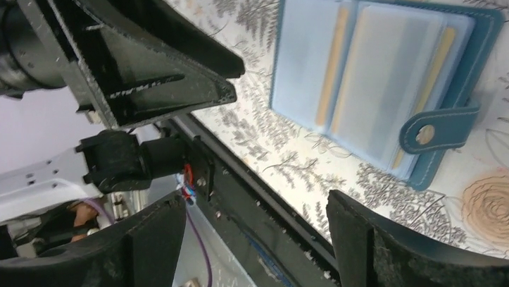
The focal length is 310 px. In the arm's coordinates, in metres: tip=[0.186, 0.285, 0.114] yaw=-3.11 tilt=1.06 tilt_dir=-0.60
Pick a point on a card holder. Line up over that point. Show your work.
Card holder: at (384, 101)
Spot straight below the gripper: (375, 159)
Offset right in the image ≈ 0.001 m
Offset up in the image ≈ 0.038 m
Image right, in the arm's axes = (cos(yaw), sin(yaw)) = (cos(-3.11), sin(-3.11)) = (-1.000, -0.032)
Image up, in the arm's axes = (-sin(yaw), cos(yaw)) = (0.032, -1.000)
Move = offset right * image right + offset up * image up = 0.001 * (-1.000, -0.032) + 0.038 * (0.032, -1.000) = (0.000, -0.038) m
New position = tip + move = (0.186, 0.285) + (0.000, -0.038) = (0.186, 0.247) m
Distance to move = sqrt(0.000^2 + (-0.038)^2) = 0.038 m
Lined up to begin with (within 0.02 m)? 0.038 >= 0.02, so no
